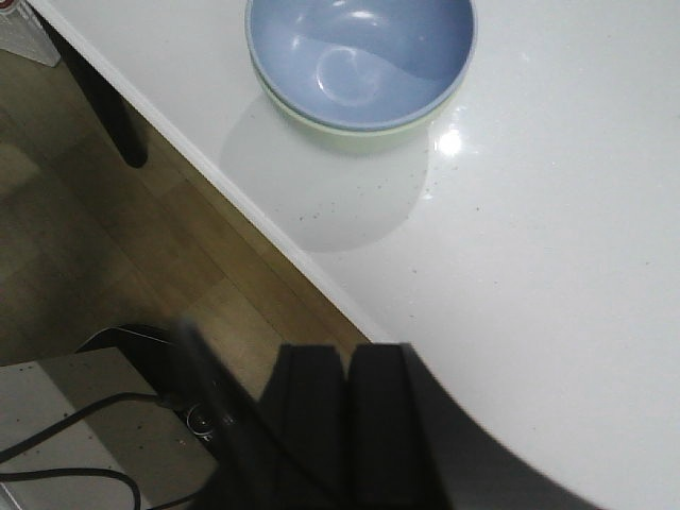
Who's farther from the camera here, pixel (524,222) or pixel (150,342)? pixel (150,342)
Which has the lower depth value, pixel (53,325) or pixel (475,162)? pixel (475,162)
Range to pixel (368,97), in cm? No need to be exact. 35 centimetres
